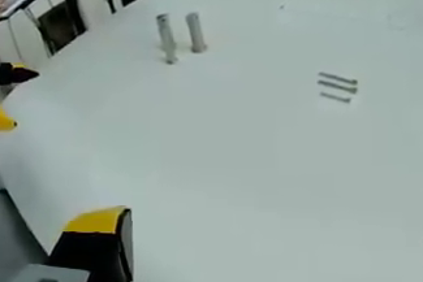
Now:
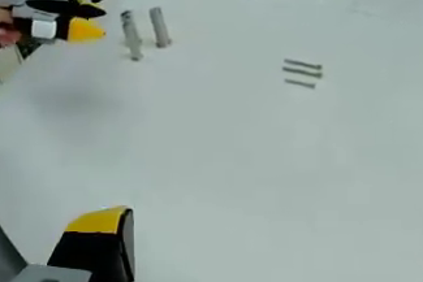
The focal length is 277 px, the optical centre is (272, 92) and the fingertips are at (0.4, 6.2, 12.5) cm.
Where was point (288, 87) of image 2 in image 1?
[322, 101]
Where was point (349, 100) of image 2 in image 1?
[381, 116]
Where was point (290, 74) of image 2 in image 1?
[325, 88]
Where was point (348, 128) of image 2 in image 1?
[379, 143]
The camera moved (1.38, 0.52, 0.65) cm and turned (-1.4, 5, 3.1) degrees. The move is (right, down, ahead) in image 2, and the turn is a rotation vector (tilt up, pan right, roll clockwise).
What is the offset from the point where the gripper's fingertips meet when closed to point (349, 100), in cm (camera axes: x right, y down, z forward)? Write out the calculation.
In image 1: (381, 116)
Lens distortion: small
Corrected for the turn = (381, 116) rotated by (1.4, -5, -3.1) degrees = (355, 103)
Disparity in x = 355 - 349 = 6 px, too small to triangulate
Depth by eye ≈ 30.8 cm
Right of the camera ≈ 8.8 cm
Down from the camera ≈ 1.0 cm
From the fingertips = (right, down, depth) - fingertips = (8.8, 1.0, 30.8) - (0.4, 6.2, 12.5) = (8.4, -5.2, 18.3) cm
Is that point where the fingertips would close? no
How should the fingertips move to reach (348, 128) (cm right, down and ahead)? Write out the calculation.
In image 1: (379, 143)
Lens distortion: small
Corrected for the turn = (379, 143) rotated by (1.4, -5, -3.1) degrees = (354, 130)
Disparity in x = 354 - 348 = 6 px, too small to triangulate
Depth by eye ≈ 27.7 cm
Right of the camera ≈ 7.8 cm
Down from the camera ≈ 3.7 cm
From the fingertips = (right, down, depth) - fingertips = (7.8, 3.7, 27.7) - (0.4, 6.2, 12.5) = (7.4, -2.5, 15.2) cm
Is that point where the fingertips would close? no
